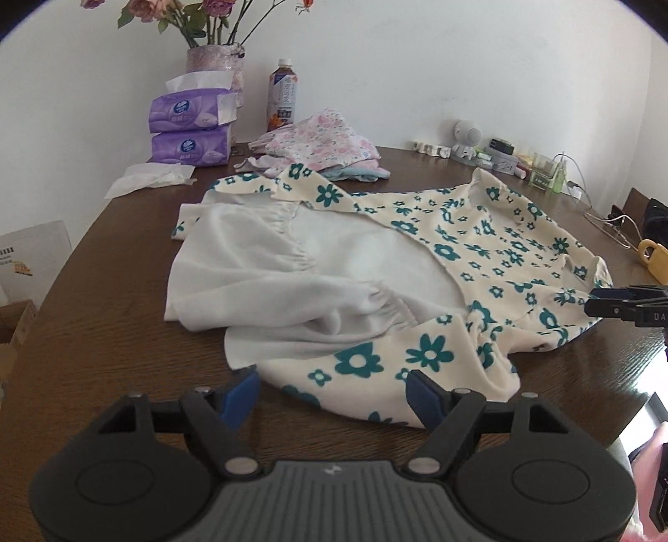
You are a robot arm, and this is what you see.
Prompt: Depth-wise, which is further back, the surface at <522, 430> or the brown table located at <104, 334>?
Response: That's the brown table located at <104, 334>.

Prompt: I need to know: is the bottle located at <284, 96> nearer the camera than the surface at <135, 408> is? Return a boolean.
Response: false

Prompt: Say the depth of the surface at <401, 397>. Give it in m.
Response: Roughly 0.165 m from the viewpoint.

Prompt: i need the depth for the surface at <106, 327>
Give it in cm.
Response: Approximately 18.9 cm.

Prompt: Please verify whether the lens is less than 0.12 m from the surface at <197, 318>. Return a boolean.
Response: false

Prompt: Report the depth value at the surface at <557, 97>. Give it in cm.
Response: Estimated at 72.1 cm.

